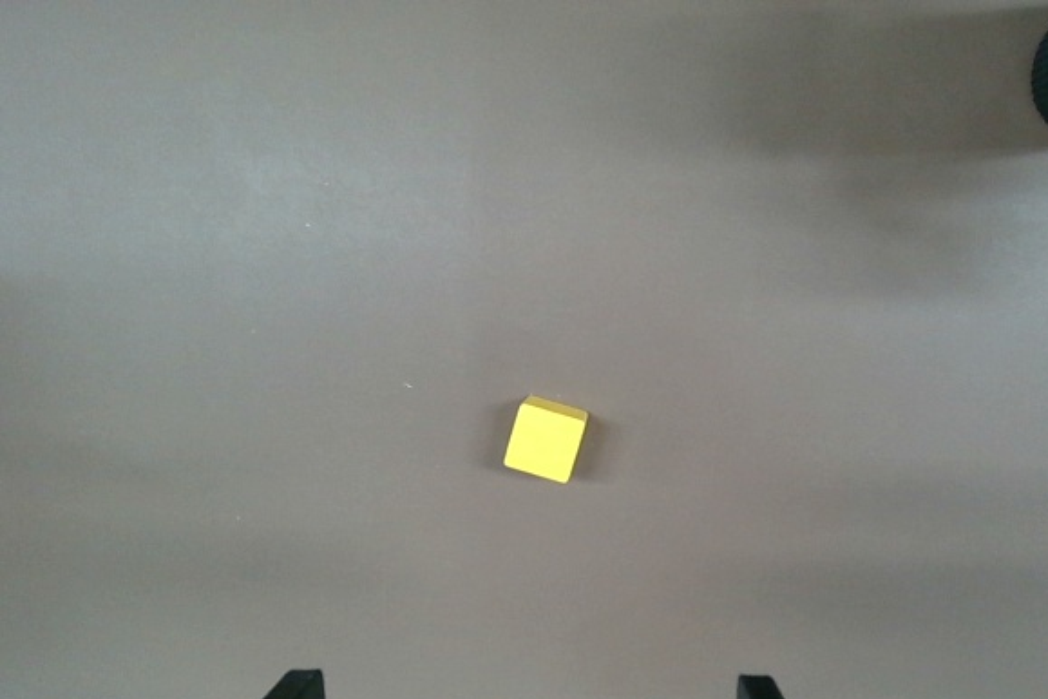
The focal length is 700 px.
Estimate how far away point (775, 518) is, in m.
0.57
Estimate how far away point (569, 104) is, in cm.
51.5
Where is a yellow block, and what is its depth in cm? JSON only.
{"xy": [549, 426], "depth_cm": 51.3}
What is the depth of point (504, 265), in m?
0.54
